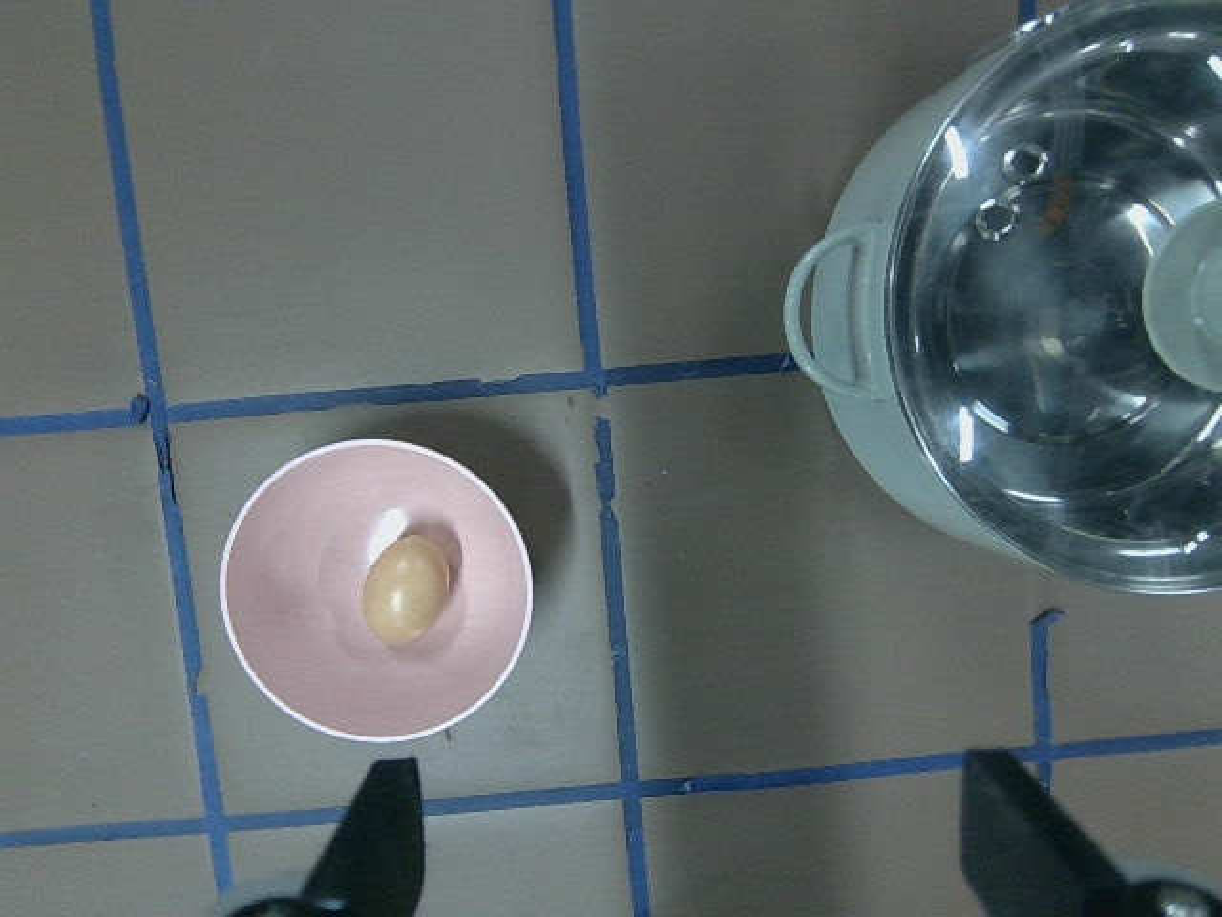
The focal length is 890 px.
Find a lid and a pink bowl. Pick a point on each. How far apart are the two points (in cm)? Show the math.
Lid: at (1104, 476), depth ~ 43.2 cm
Pink bowl: at (308, 535), depth ~ 47.3 cm
Difference across the image ~ 40.4 cm
Depth difference = 47.3 - 43.2 = 4.1 cm
Straight-line distance = sqrt(difference across the image**2 + depth difference**2) = sqrt(40.4**2 + 4.1**2) = 40.6 cm
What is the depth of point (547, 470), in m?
0.491
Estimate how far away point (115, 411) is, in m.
0.483
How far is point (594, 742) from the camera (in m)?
0.510
